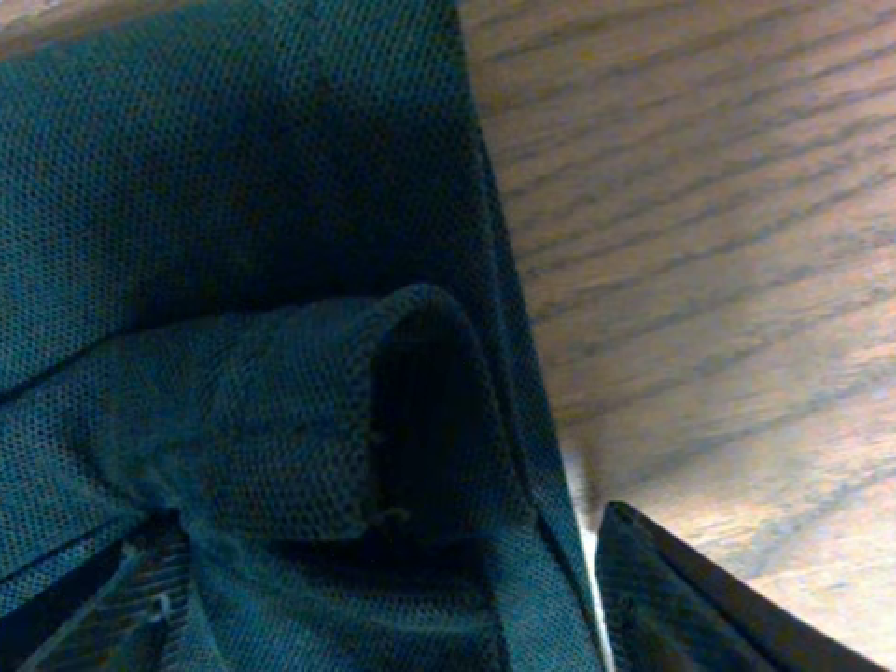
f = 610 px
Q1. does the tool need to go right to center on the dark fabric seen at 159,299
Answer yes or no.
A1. no

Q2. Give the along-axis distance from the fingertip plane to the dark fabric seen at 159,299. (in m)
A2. about 0.011 m

